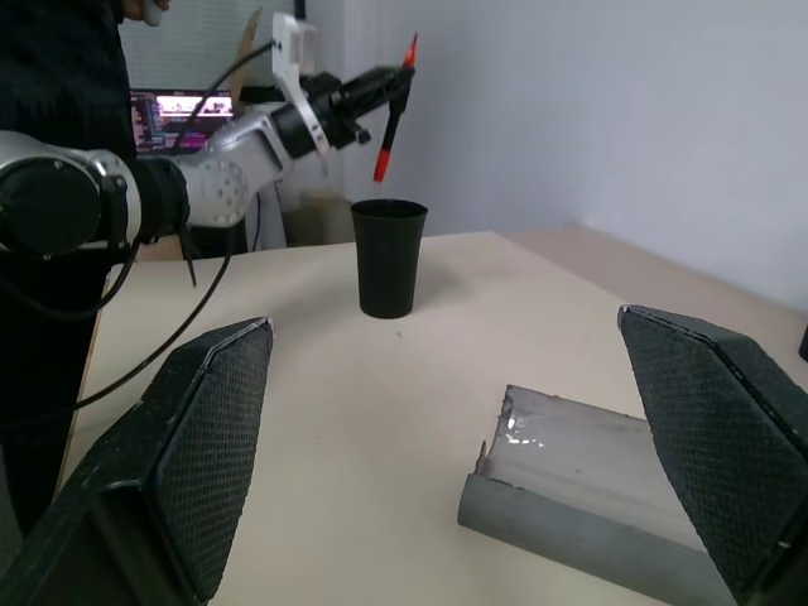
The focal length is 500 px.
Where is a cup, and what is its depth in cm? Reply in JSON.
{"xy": [385, 259], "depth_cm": 51.2}
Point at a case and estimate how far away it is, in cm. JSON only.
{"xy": [595, 500], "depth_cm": 32.4}
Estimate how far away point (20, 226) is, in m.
0.276
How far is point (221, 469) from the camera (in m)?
0.072
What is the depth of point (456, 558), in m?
0.284
